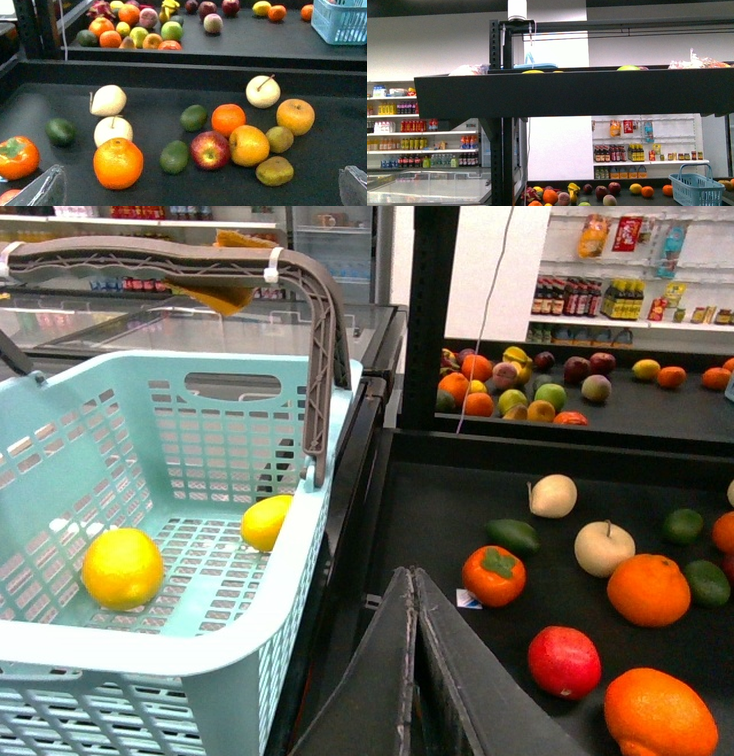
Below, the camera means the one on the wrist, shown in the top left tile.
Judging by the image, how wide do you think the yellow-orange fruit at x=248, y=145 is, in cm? 8.3
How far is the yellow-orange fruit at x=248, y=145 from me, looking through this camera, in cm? 70.4
